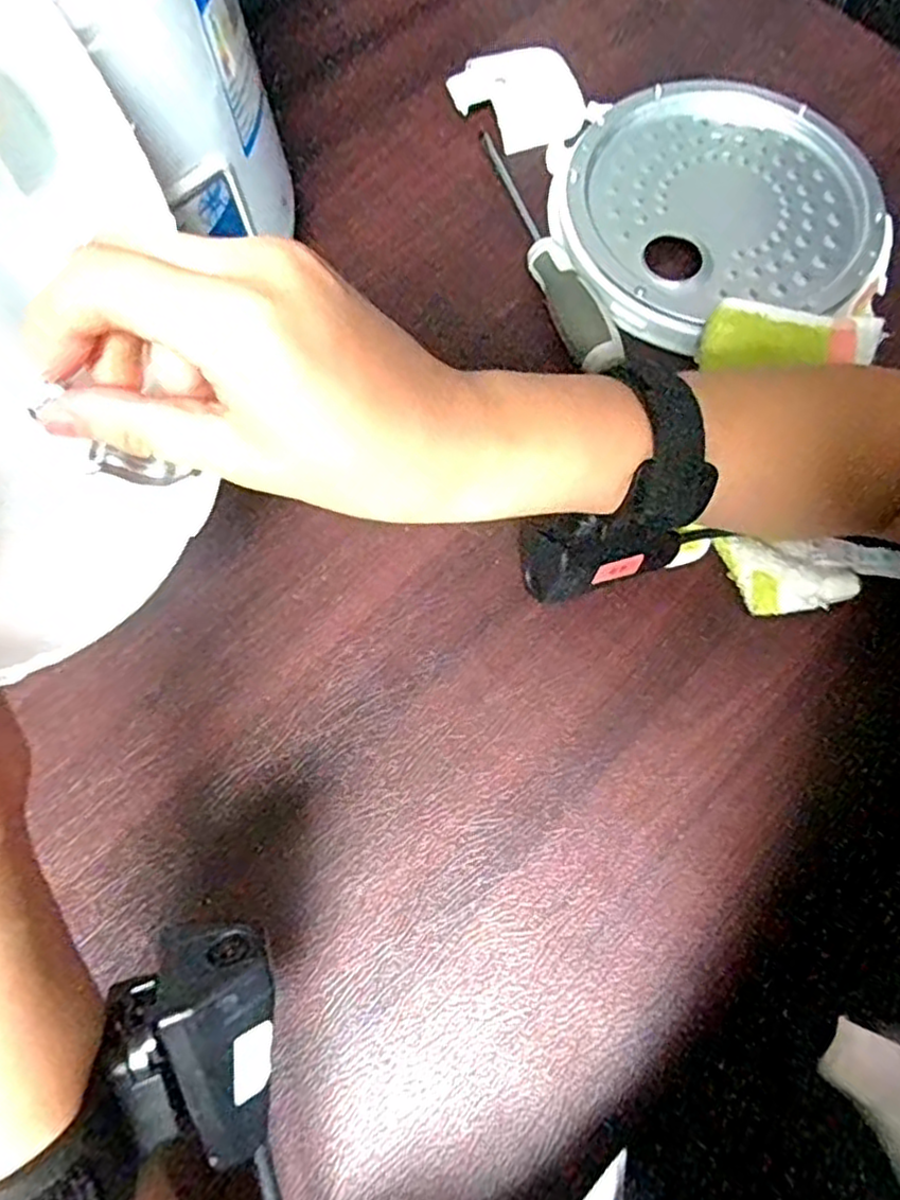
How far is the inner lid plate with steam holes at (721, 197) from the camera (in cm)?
43.1
